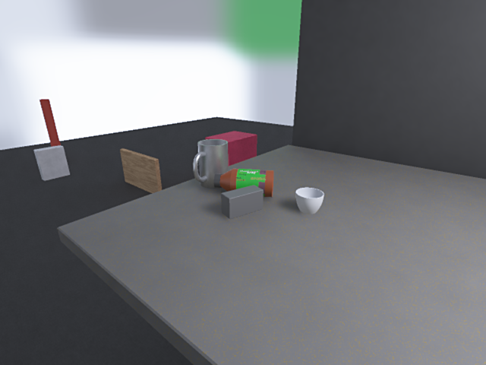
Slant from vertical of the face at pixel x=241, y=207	0 deg
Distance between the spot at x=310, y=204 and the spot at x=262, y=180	4.4 inches
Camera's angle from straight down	69 deg
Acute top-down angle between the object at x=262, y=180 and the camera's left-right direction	9 deg
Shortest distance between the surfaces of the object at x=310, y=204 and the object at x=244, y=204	2.4 inches
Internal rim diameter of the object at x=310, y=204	1.9 inches
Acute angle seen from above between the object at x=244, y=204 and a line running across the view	33 deg
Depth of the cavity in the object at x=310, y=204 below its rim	1.2 inches
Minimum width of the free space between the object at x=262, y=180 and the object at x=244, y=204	0.6 inches
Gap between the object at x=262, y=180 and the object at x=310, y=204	2.0 inches
